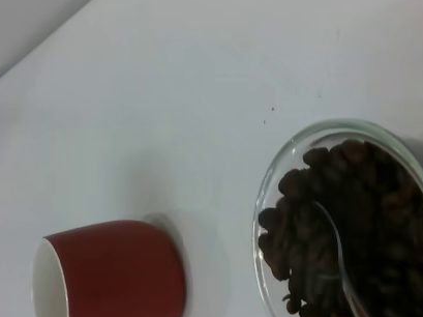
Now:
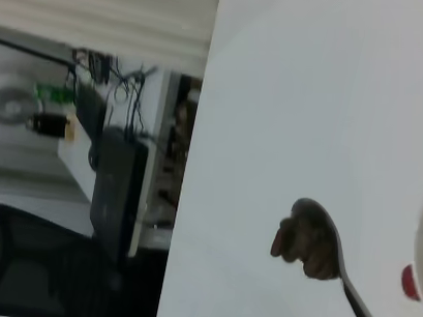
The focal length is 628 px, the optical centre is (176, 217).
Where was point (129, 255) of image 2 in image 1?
out of view
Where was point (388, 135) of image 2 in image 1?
hidden
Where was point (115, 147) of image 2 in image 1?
out of view
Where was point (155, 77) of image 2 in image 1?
out of view
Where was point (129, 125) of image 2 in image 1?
out of view
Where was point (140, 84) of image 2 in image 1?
out of view
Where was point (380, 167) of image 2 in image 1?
hidden
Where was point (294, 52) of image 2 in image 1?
[15, 196]
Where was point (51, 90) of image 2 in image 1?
out of view
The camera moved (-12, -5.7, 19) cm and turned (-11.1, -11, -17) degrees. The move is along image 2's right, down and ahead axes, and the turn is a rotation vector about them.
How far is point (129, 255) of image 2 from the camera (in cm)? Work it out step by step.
In image 1: out of view, so can't triangulate
Estimated depth ≈ 133.5 cm
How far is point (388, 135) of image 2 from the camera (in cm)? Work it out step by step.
In image 1: hidden, so can't triangulate
Estimated depth ≈ 44.3 cm
